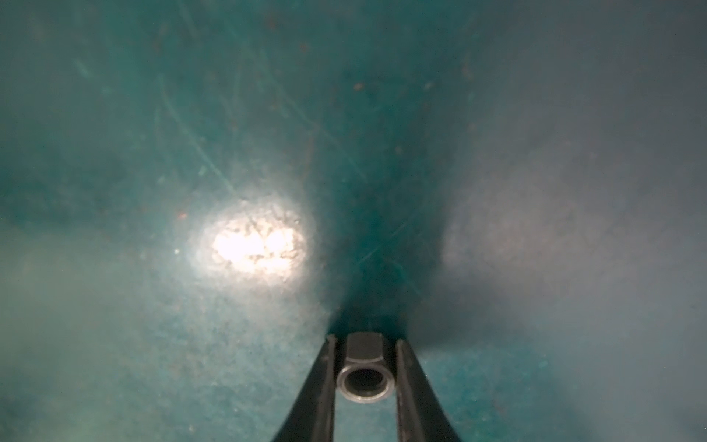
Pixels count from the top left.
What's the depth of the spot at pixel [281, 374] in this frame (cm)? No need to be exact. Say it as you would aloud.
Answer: ten centimetres
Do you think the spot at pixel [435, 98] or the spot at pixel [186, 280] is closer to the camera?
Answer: the spot at pixel [435, 98]
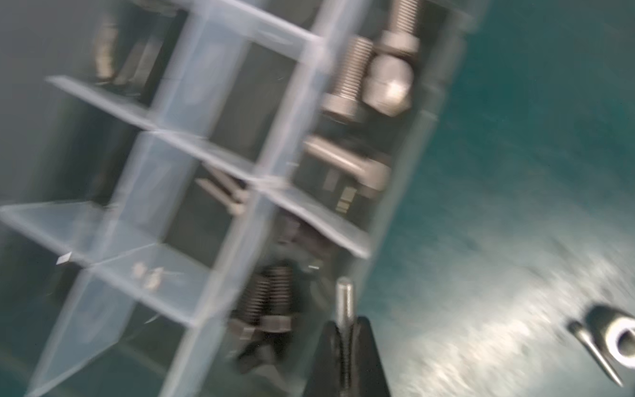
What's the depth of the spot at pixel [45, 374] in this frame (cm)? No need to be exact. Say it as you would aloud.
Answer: eighteen centimetres
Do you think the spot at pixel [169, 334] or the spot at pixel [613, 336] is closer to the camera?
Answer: the spot at pixel [613, 336]
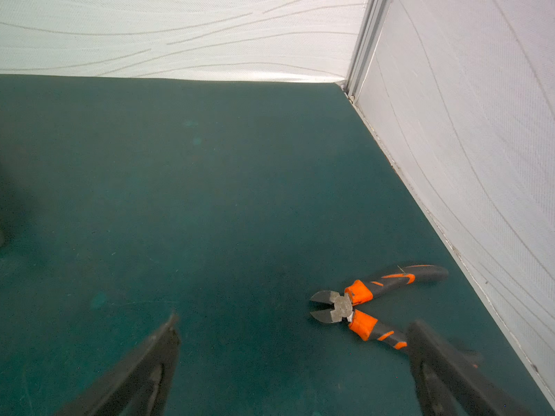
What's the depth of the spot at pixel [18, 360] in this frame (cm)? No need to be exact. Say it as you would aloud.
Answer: twenty centimetres
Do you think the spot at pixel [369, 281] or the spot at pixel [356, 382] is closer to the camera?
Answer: the spot at pixel [356, 382]
